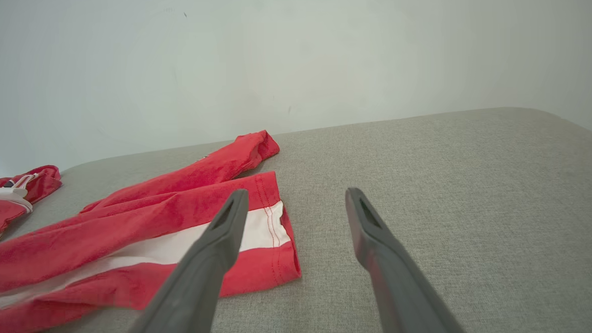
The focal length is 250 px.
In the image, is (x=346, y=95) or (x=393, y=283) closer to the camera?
(x=393, y=283)

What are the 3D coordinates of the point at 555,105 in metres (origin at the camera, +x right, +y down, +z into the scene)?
(0.586, -0.141, 0.520)

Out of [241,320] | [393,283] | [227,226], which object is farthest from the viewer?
[241,320]

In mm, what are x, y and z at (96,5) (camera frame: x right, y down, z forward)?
(-466, -375, 598)

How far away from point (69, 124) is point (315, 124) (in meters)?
0.753

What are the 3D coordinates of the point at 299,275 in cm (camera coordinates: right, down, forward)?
(0.3, 8.6, 18.6)

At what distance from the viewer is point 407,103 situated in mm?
579

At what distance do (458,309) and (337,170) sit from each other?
19.2 centimetres

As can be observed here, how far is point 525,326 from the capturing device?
0.426ft

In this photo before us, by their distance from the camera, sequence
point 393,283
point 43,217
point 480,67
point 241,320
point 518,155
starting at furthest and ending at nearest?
1. point 480,67
2. point 43,217
3. point 518,155
4. point 241,320
5. point 393,283

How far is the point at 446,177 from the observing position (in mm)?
256

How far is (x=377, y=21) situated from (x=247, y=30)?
277mm

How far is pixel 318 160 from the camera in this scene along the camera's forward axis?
339 millimetres

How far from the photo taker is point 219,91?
0.642 m

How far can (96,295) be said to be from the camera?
194 millimetres

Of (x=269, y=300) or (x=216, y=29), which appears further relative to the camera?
(x=216, y=29)

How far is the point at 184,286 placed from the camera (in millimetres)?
63

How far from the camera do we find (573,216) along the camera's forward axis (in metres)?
0.186

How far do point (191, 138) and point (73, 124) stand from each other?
38.8 cm

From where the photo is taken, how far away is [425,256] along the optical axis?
184 mm

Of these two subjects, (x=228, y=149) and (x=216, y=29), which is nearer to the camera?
(x=228, y=149)

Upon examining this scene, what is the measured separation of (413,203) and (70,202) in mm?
494

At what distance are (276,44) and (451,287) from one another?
0.566m
